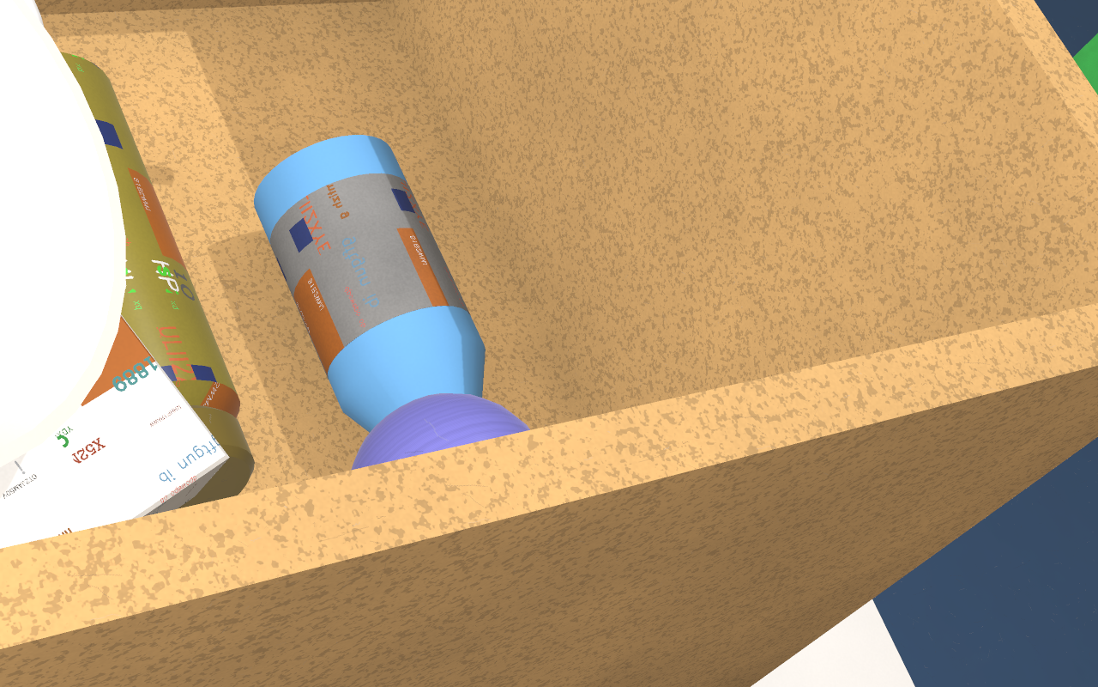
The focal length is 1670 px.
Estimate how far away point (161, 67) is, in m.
0.566
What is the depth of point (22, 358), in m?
0.320
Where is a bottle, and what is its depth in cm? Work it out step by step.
Position in the image: (368, 278)
Edge pixels: (300, 314), (439, 251)
Apparent size = √((439 - 300)² + (314 - 251)²) = 153 px
Physical size ≈ 4.7 cm
Distance = focal length × physical size / apparent size = 1670 × 4.7 / 153 = 51.3 cm
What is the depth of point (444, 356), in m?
0.494
